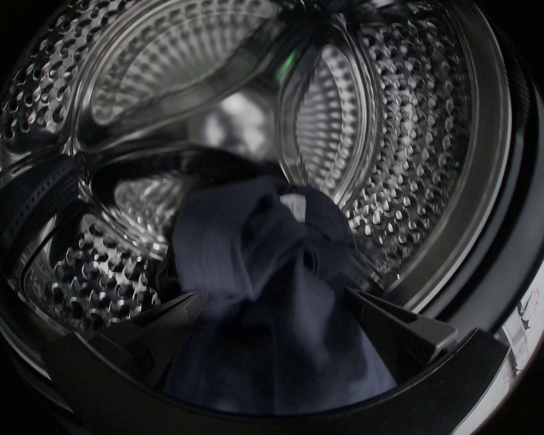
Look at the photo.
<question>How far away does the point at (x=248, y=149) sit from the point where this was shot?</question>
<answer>0.163 m</answer>
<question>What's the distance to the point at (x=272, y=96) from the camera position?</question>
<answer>0.133 m</answer>
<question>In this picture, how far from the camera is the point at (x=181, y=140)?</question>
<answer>0.139 m</answer>
